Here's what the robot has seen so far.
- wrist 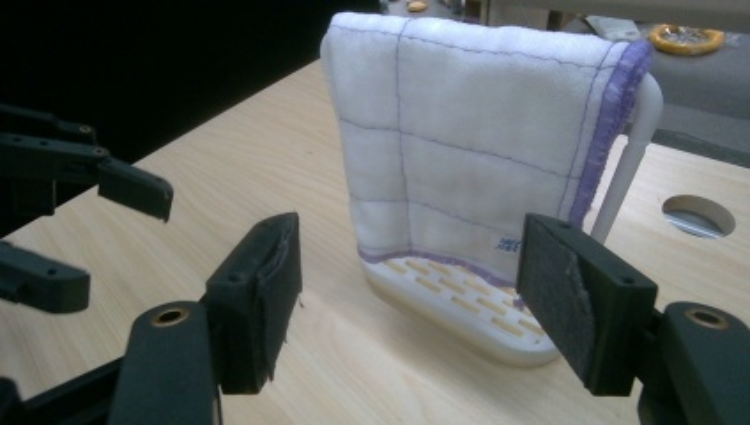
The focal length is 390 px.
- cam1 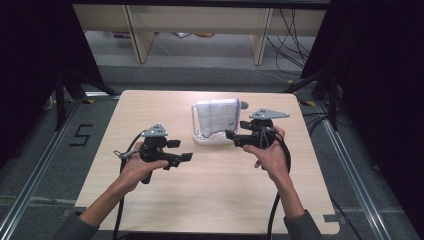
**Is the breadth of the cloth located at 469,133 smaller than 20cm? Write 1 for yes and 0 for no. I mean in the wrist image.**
1

